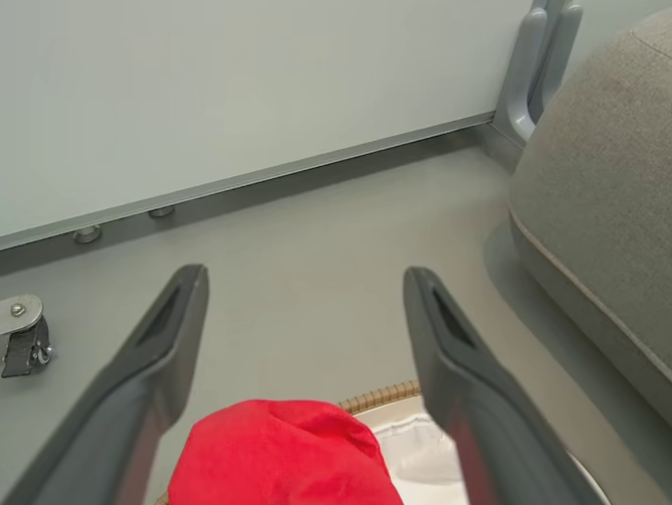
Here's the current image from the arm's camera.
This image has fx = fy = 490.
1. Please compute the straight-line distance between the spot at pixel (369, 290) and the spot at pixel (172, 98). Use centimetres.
Around 33.9 cm, point to point.
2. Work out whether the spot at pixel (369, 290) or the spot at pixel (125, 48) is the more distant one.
The spot at pixel (369, 290) lies farther out.
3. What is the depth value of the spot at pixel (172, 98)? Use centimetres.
Somewhere near 54.8 cm.
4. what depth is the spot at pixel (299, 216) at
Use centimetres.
Looks like 73.2 cm.
